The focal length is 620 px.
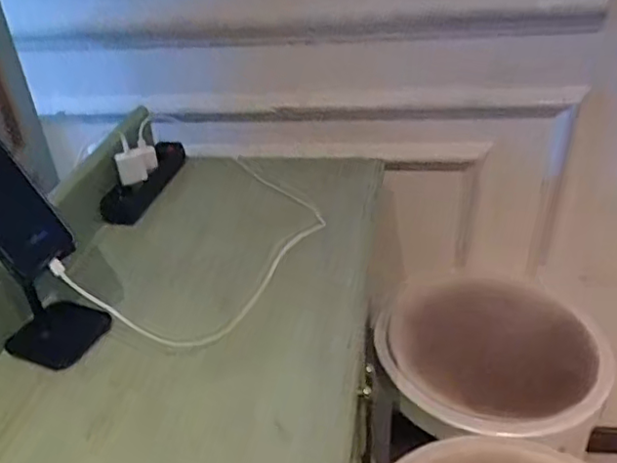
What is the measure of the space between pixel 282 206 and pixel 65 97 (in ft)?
1.866

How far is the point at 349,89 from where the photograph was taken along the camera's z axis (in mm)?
1065

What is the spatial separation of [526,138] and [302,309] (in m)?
0.642

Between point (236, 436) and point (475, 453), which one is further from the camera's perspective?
point (475, 453)

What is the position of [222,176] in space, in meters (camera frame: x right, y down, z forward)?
(-0.138, -0.088, 0.981)

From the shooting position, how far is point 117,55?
3.725 ft

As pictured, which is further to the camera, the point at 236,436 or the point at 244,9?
the point at 244,9

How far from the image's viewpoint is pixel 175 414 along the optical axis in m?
0.625

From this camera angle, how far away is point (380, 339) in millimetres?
1082

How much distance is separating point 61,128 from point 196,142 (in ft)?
0.833

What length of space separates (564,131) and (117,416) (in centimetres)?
98.6

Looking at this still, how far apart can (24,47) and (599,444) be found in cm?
151.7

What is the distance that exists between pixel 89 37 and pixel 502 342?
927 millimetres

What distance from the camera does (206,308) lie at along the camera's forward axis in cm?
85.1

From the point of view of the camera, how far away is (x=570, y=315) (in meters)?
1.123

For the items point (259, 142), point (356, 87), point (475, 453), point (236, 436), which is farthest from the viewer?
point (259, 142)

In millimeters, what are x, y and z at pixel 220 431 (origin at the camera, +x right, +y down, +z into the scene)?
(-87, 196, 605)

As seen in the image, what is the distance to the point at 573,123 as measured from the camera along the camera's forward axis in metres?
1.202

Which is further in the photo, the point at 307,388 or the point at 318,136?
the point at 318,136

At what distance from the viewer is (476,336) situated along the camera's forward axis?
3.597 ft

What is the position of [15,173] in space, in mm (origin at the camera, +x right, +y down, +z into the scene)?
(-310, -61, 646)

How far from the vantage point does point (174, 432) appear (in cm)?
60.9

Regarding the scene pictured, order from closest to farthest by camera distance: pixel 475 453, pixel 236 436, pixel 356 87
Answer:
pixel 236 436 → pixel 475 453 → pixel 356 87
